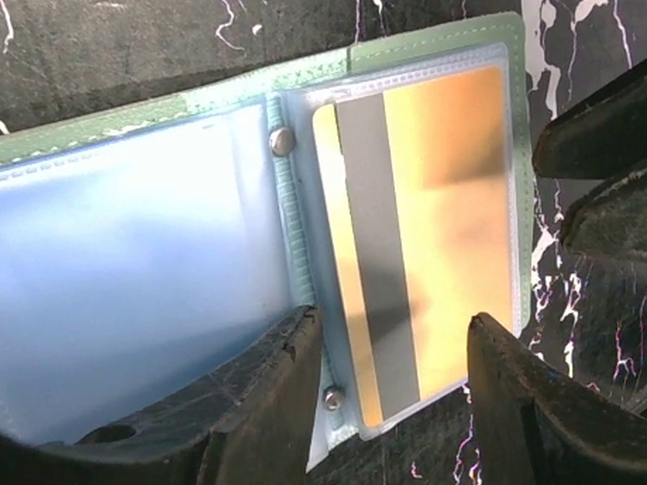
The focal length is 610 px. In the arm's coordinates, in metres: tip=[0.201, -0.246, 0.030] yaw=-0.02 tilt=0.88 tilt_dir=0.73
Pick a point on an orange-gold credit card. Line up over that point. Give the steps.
Orange-gold credit card: pixel (434, 216)
Going straight down, the gripper lands at: (384, 320)
Offset right in the picture ≈ 0.015 m
Offset up in the picture ≈ 0.024 m
Picture right, in the arm's axes = (cos(yaw), sin(yaw)) = (cos(-0.02), sin(-0.02)) = (1.000, -0.020)
Picture up, in the arm's axes = (-sin(yaw), cos(yaw)) = (0.020, 1.000)
Move = offset right × picture right + offset up × picture up = 0.015 × (1.000, -0.020) + 0.024 × (0.020, 1.000) = (0.015, 0.024) m
Goal = tip + move = (0.201, -0.246) + (0.015, 0.024) = (0.216, -0.222) m
Length of the move = √(0.015² + 0.024²) = 0.028 m
Lined up before the move (within 0.02 m)? 0.028 ≥ 0.02, so no
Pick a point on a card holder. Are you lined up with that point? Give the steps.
Card holder: pixel (95, 267)
Going straight down, the gripper lands at: (384, 320)
Offset right in the picture ≈ -0.063 m
Offset up in the picture ≈ 0.028 m
Picture right, in the arm's axes = (cos(yaw), sin(yaw)) = (cos(-0.02), sin(-0.02)) = (1.000, -0.020)
Picture up, in the arm's axes = (-sin(yaw), cos(yaw)) = (0.020, 1.000)
Move = offset right × picture right + offset up × picture up = -0.063 × (1.000, -0.020) + 0.028 × (0.020, 1.000) = (-0.062, 0.029) m
Goal = tip + move = (0.201, -0.246) + (-0.062, 0.029) = (0.139, -0.217) m
Length of the move = √((-0.062)² + 0.029²) = 0.068 m
Lined up (within 0.02 m)? 0.068 ≥ 0.02, so no
